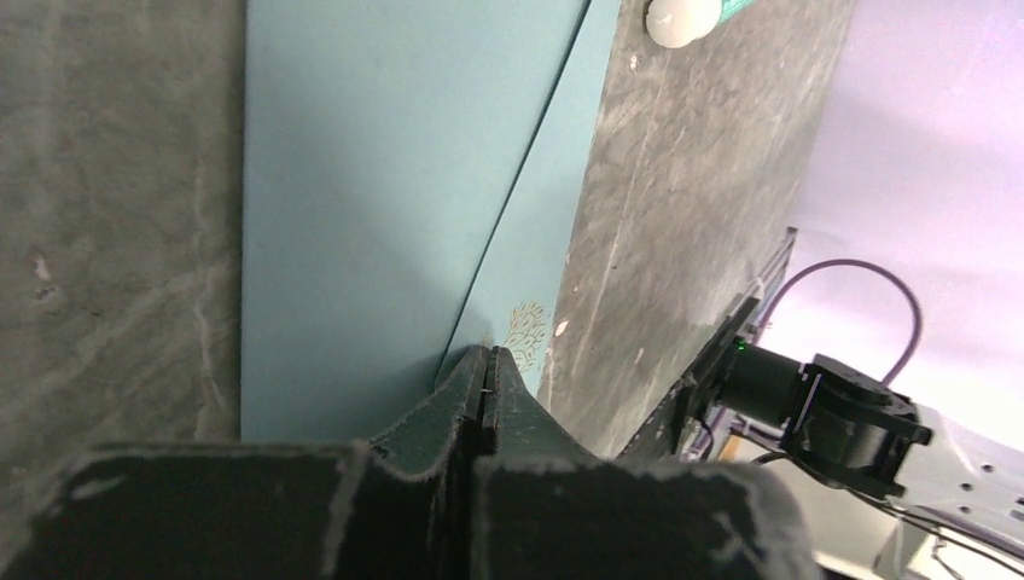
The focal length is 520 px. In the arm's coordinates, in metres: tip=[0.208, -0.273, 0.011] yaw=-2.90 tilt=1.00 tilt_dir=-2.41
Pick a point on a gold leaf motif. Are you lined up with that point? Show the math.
Gold leaf motif: pixel (524, 338)
Going straight down, the gripper lands at: (475, 348)
Offset right in the picture ≈ 0.023 m
Offset up in the picture ≈ -0.008 m
Picture right, in the arm's axes = (cos(yaw), sin(yaw)) = (cos(-2.90), sin(-2.90)) = (-0.971, -0.239)
Picture up, in the arm's axes = (-sin(yaw), cos(yaw)) = (0.239, -0.971)
Move = offset right * picture right + offset up * picture up = 0.023 * (-0.971, -0.239) + (-0.008) * (0.239, -0.971) = (-0.024, 0.002) m
Goal = tip + move = (0.208, -0.273) + (-0.024, 0.002) = (0.184, -0.271) m
Length of the move = sqrt((-0.024)^2 + 0.002^2) = 0.024 m
Lined up (within 0.02 m)? 0.024 >= 0.02, so no
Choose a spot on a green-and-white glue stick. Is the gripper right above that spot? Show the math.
Green-and-white glue stick: pixel (680, 29)
Going straight down, the gripper lands at: (475, 348)
Offset right in the picture ≈ 0.085 m
Offset up in the picture ≈ 0.083 m
Picture right, in the arm's axes = (cos(yaw), sin(yaw)) = (cos(-2.90), sin(-2.90)) = (-0.971, -0.239)
Picture up, in the arm's axes = (-sin(yaw), cos(yaw)) = (0.239, -0.971)
Move = offset right * picture right + offset up * picture up = 0.085 * (-0.971, -0.239) + 0.083 * (0.239, -0.971) = (-0.063, -0.101) m
Goal = tip + move = (0.208, -0.273) + (-0.063, -0.101) = (0.145, -0.374) m
Length of the move = sqrt((-0.063)^2 + (-0.101)^2) = 0.119 m
Lined up (within 0.02 m)? 0.119 >= 0.02, so no
